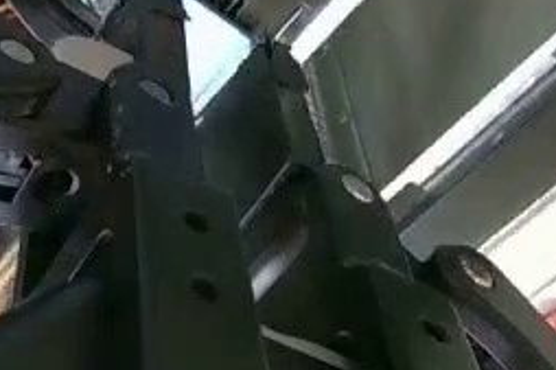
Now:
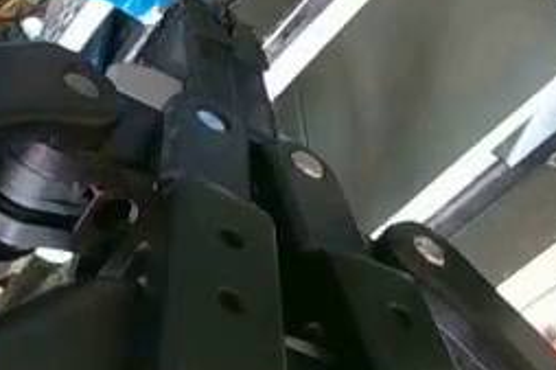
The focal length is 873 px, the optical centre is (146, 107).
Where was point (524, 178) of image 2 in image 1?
out of view
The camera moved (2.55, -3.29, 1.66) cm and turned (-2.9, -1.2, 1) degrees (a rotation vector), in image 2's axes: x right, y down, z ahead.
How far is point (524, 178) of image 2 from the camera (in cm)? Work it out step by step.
Match in image 1: out of view, so can't triangulate
Depth by eye: about 17.4 cm
